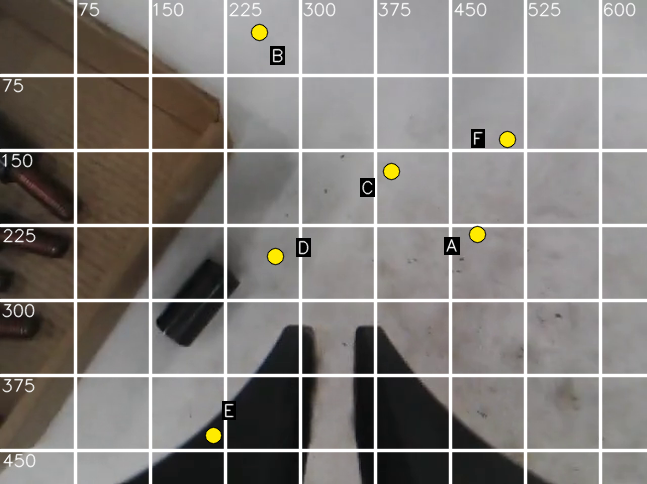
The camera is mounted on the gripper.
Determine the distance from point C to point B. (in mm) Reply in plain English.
Best guess: 92 millimeters.
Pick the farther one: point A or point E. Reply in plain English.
It's point A.
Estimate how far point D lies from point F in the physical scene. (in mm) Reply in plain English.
It comes to 122 millimeters.
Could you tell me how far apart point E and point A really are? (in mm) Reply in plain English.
roughly 182 millimeters
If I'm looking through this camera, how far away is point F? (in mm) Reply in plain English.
Point F sits about 237 millimeters away.
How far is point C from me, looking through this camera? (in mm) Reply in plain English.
Maybe 233 millimeters.
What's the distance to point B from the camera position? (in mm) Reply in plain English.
240 millimeters, roughly.
